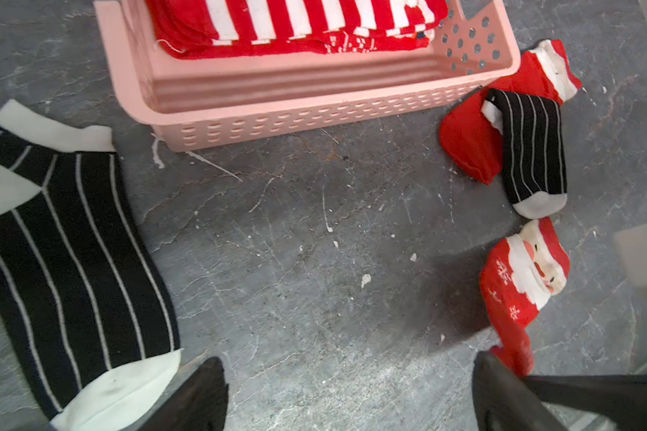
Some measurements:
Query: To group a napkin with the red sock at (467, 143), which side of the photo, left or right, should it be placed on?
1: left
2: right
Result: 2
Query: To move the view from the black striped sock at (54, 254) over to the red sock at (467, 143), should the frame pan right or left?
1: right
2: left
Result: 1
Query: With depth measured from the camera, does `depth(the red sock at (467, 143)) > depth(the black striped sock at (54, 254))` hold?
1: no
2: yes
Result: 2
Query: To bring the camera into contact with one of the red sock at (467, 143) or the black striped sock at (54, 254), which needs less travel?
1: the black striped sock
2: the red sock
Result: 1
